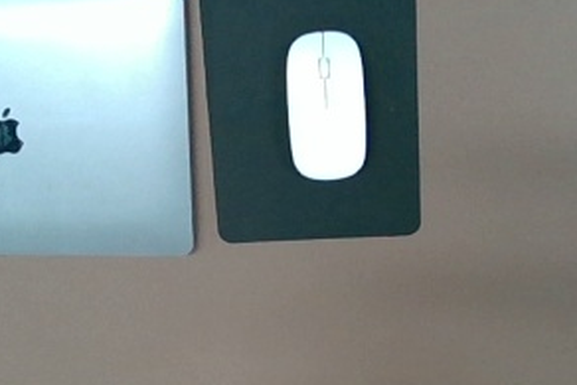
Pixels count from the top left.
How wide should I open the fingers to get around the mouse? (Unit: m) Use a full sentence. -> The real width of the mouse is roughly 0.060 m.
how long the mouse in real life
(Unit: m) Use a full sentence. -> The maximum extent of the mouse is roughly 0.114 m.
